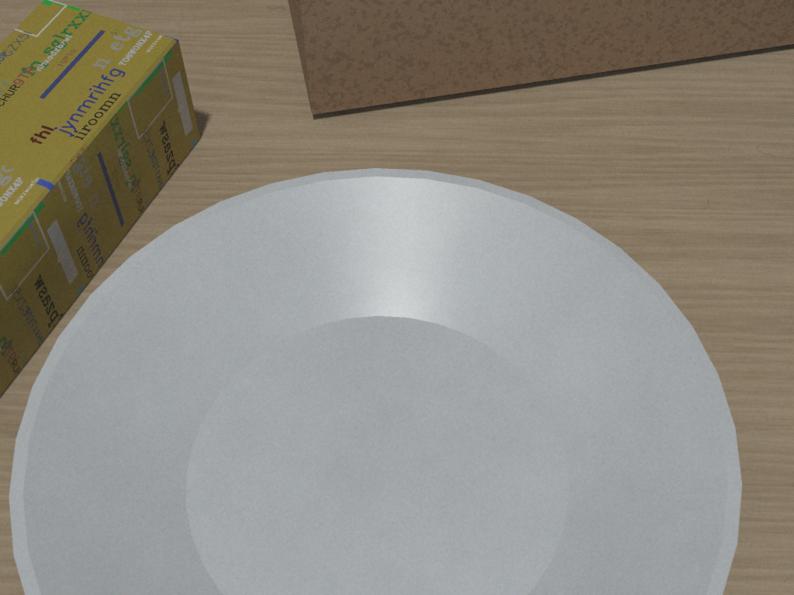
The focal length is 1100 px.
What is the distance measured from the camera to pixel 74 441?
0.830 feet

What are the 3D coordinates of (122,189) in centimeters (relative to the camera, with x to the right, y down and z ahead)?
(-7.5, -3.0, 30.1)

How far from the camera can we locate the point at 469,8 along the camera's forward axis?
0.314 meters

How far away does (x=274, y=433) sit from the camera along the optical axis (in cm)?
26.9

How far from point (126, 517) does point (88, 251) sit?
0.080m

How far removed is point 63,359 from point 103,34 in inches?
3.80

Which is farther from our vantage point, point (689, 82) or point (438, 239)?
point (689, 82)

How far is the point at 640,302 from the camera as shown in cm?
27.0

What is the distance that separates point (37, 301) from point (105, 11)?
0.429 feet

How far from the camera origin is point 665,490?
24.6 centimetres

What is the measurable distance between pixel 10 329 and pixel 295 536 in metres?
0.089

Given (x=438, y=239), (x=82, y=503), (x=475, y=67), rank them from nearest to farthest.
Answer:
(x=82, y=503)
(x=438, y=239)
(x=475, y=67)

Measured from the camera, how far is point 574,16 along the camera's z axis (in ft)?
1.062

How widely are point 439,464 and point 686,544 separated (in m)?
0.060

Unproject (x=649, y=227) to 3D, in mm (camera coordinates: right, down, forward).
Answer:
(71, -20, 311)

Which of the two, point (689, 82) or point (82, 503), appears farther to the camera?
point (689, 82)

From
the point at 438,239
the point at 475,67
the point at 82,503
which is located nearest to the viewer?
the point at 82,503

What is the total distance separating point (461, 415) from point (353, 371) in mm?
30

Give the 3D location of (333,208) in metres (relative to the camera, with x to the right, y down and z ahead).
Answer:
(-0.017, -0.023, 0.292)

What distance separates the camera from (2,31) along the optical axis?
0.364m

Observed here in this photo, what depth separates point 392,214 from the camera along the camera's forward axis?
29.2 cm

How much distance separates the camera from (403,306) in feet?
0.949
